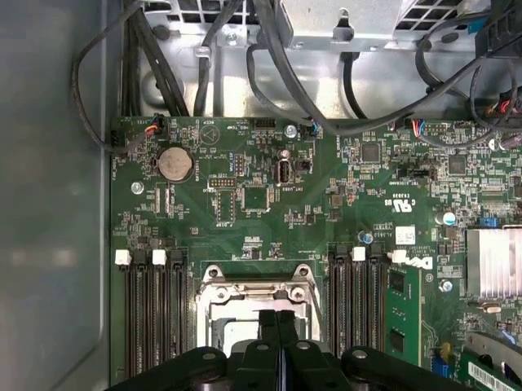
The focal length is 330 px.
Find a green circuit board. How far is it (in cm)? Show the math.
Location: (263, 203)
Edge pixels: (110, 232), (466, 251)
Apparent span = √((466 − 110)² + (251 − 232)²) = 357 px
Real span ≈ 22.6 cm
Depth = focal length × real span / apparent span = 330 × 22.6 / 357 = 20.9 cm
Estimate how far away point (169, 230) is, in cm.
19.8
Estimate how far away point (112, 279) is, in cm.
19.4
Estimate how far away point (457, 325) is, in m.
0.207
